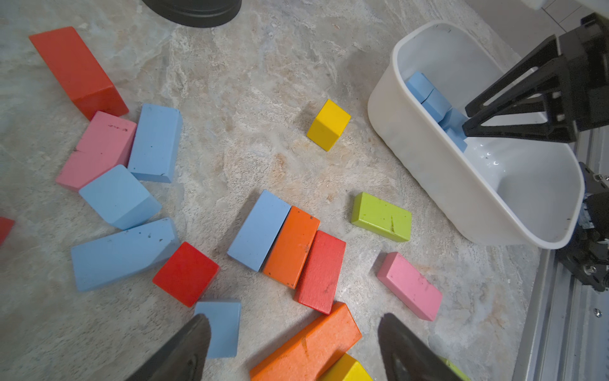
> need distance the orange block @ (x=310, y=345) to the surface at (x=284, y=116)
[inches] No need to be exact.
The distance is about 8 inches.
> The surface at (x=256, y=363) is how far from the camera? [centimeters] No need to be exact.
Roughly 16 centimeters from the viewpoint.
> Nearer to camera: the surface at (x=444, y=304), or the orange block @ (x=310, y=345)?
The orange block @ (x=310, y=345), I think.
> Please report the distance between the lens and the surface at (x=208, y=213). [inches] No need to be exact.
That's 7 inches.
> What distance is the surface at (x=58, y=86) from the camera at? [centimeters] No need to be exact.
Looks like 17 centimeters.
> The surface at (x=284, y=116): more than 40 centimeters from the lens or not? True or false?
False.
